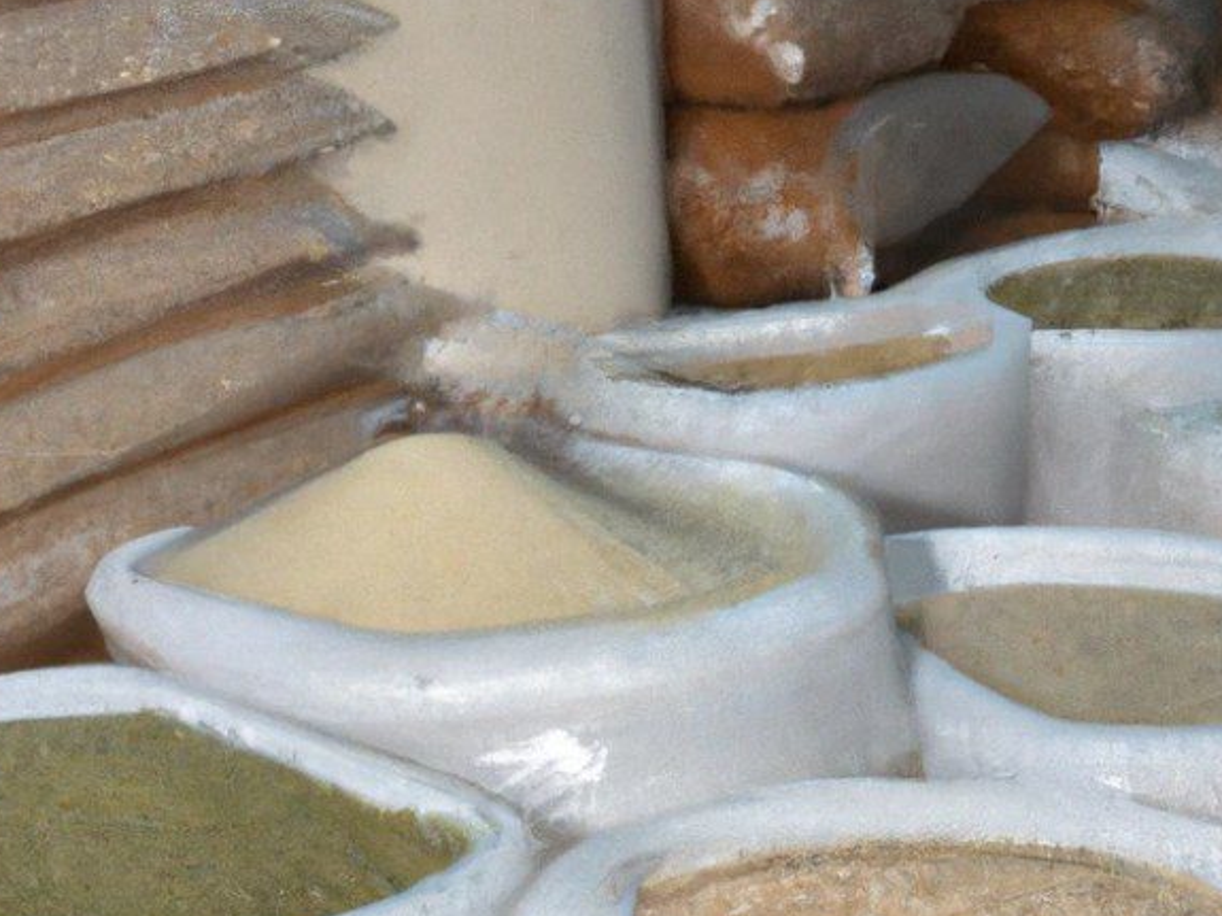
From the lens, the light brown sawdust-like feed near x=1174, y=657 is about 2.16 m away.
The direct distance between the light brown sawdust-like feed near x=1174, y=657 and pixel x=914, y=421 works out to 0.37 m.
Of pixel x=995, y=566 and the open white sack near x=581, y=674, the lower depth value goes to the open white sack near x=581, y=674.
